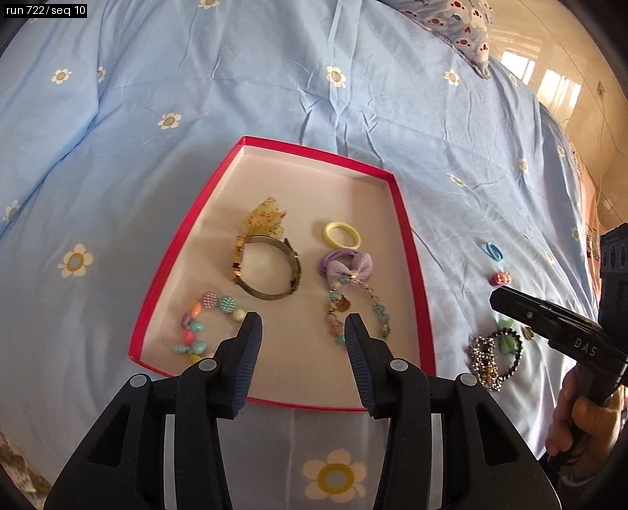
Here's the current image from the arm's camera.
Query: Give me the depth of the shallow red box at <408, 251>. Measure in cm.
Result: Approx. 23.1 cm
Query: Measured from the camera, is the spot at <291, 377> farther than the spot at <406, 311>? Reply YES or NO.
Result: NO
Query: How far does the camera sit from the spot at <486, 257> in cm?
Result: Approx. 29.2 cm
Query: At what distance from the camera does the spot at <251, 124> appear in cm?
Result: Approx. 38.0 cm
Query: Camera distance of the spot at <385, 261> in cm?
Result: Approx. 23.7 cm
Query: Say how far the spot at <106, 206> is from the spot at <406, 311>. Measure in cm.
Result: Approx. 36.6 cm
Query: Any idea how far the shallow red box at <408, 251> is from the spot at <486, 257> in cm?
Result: Approx. 18.5 cm
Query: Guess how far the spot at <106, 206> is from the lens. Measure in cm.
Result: Approx. 23.0 cm
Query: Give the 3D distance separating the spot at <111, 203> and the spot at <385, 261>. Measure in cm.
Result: Approx. 33.9 cm
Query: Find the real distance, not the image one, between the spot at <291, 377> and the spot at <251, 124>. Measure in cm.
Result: Approx. 40.1 cm
